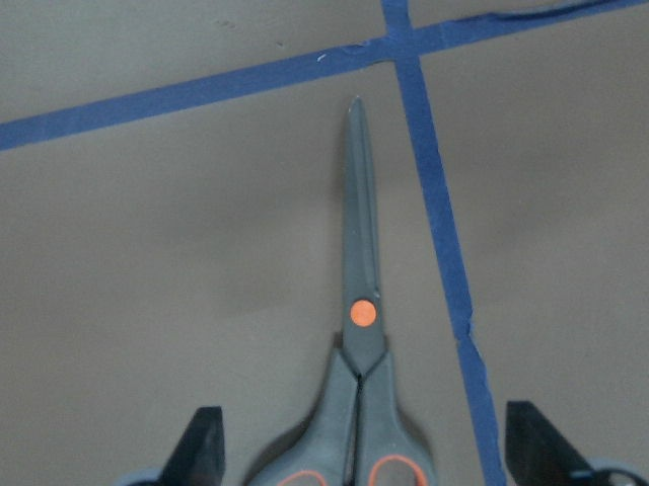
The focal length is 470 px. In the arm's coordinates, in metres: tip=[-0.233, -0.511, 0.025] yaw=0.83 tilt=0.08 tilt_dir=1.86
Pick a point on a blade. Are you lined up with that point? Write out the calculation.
Blade: at (363, 341)
Where the gripper would land: (354, 389)
Error right in the picture ≈ 0.004 m
Error up in the picture ≈ 0.019 m
Picture right, in the arm's axes = (cos(yaw), sin(yaw)) = (cos(0.83), sin(0.83)) = (0.675, 0.738)
Picture up, in the arm's axes = (-sin(yaw), cos(yaw)) = (-0.738, 0.675)
Move = error right × picture right + error up × picture up = 0.004 × (0.675, 0.738) + 0.019 × (-0.738, 0.675) = (-0.011, 0.016) m
New position = tip + move = (-0.233, -0.511) + (-0.011, 0.016) = (-0.244, -0.495) m
Length of the move = √((-0.011)² + 0.016²) = 0.019 m
Lined up (within 0.02 m)? 0.019 < 0.02, so yes
